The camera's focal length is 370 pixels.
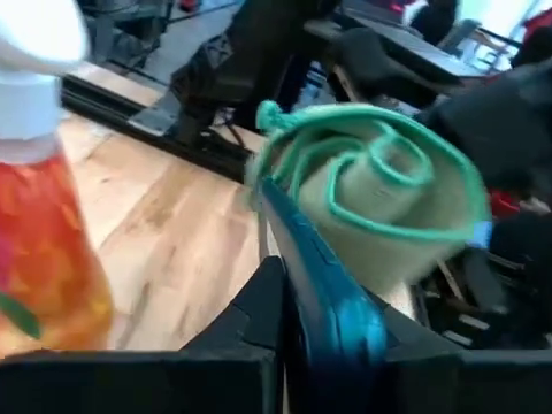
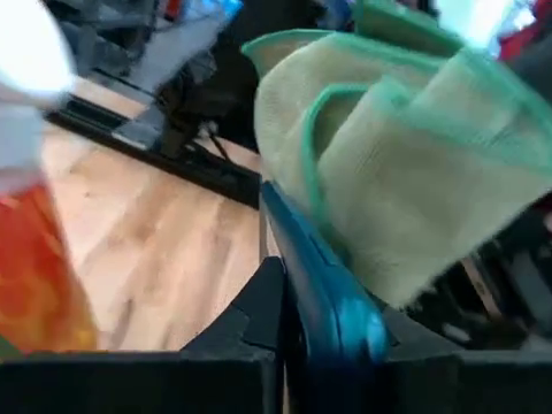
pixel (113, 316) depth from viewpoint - 34.5 centimeters
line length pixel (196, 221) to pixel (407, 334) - 47.3 centimeters
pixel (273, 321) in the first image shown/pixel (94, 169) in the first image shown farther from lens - pixel (94, 169) in the first image shown
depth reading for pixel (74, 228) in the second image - 41.2 centimeters
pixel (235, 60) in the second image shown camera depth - 42.4 centimeters
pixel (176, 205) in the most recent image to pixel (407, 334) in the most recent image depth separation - 46.2 centimeters
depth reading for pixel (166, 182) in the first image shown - 52.7 centimeters
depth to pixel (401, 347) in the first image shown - 5.8 centimeters
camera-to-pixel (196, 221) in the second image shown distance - 51.6 centimeters
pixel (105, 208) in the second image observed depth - 45.9 centimeters
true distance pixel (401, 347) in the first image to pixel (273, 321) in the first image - 2.2 centimeters
